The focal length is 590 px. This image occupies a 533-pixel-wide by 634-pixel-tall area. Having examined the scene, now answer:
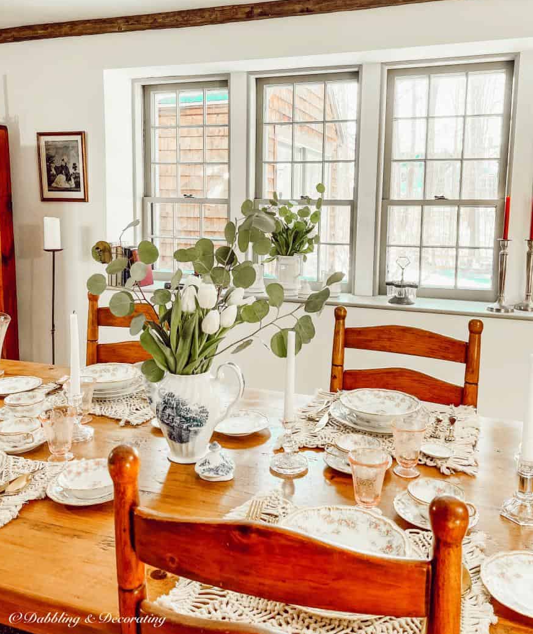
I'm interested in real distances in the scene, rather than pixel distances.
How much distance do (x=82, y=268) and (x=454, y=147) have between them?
229cm

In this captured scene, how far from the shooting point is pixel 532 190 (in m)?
2.84

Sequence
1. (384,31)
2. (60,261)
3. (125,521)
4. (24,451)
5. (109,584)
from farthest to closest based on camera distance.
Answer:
1. (60,261)
2. (384,31)
3. (24,451)
4. (109,584)
5. (125,521)

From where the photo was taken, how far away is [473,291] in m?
3.16

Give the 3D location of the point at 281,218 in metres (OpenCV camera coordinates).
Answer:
(0.08, -0.55, 3.25)

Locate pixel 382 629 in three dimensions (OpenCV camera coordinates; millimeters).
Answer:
(155, 418, 786)

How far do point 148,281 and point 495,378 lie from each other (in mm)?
1964

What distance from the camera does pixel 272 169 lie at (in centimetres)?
349

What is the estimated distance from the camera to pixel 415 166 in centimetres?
320

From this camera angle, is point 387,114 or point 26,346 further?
point 26,346

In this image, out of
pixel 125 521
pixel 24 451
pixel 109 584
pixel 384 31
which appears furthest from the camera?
pixel 384 31

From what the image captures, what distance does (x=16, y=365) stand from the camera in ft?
6.71

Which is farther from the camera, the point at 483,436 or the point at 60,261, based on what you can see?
the point at 60,261

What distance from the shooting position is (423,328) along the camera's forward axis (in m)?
2.97

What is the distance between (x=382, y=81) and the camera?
3.12 metres

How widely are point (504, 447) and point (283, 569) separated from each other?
100 centimetres

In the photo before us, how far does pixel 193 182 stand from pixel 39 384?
2.16 metres

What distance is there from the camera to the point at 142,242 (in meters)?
1.26

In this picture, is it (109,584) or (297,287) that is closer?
(109,584)

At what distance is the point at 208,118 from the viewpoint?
142 inches

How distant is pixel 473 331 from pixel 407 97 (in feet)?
6.26

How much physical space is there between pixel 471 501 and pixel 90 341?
146 centimetres

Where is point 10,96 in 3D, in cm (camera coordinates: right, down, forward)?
(-159, -137, 363)
